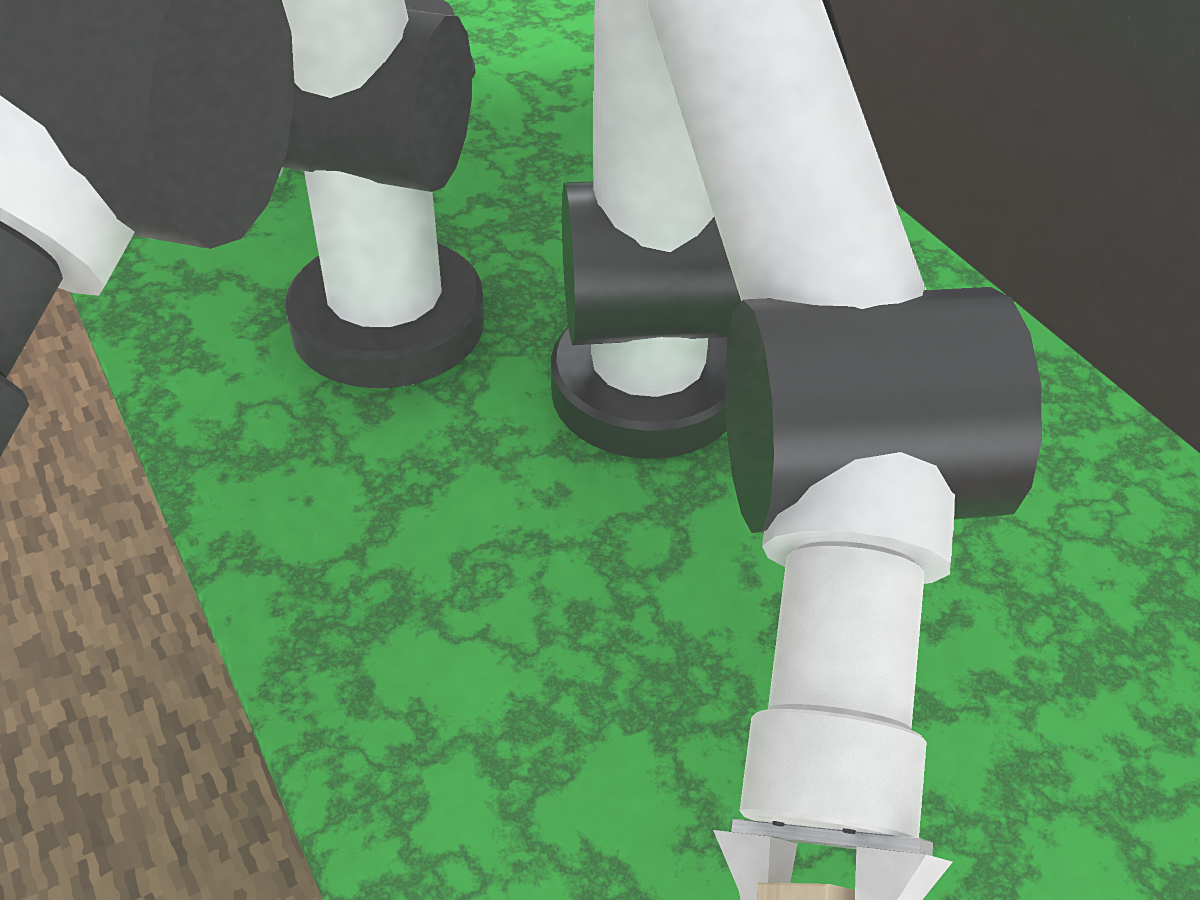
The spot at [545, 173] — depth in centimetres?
109.4

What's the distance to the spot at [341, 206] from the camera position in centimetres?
82.2

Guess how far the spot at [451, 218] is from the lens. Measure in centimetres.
104.5

